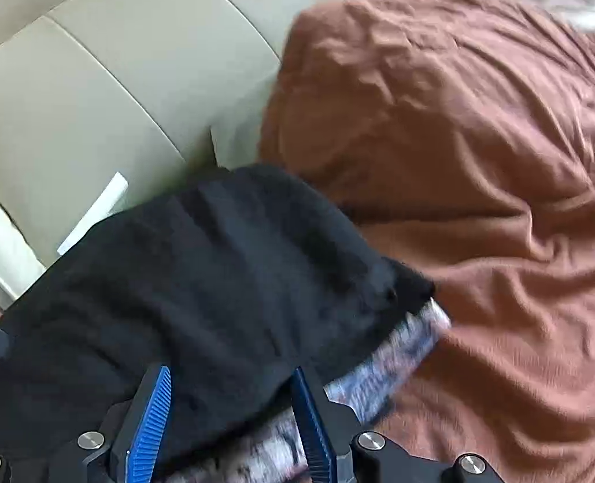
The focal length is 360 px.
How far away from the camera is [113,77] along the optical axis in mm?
457

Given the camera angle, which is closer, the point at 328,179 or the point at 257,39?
the point at 328,179

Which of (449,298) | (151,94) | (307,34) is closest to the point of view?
(449,298)

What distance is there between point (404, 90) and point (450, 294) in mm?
176

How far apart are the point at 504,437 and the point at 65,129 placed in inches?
22.76

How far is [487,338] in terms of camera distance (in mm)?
210

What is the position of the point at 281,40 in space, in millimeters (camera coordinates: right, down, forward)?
(-11, -341, 568)

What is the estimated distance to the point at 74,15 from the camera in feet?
1.421

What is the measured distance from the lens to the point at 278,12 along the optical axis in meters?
0.561

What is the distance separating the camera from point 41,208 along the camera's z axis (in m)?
0.442

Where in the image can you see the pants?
[211,288]

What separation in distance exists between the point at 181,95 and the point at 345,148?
1.070 ft

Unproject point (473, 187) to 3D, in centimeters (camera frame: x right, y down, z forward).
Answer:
(13.8, -4.6, 26.7)

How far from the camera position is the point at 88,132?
45.2cm

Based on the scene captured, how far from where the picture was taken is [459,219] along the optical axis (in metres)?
0.272

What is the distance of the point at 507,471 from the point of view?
0.471 feet

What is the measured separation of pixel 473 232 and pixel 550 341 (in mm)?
103

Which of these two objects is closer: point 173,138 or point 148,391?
point 148,391

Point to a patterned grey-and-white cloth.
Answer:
(362, 386)
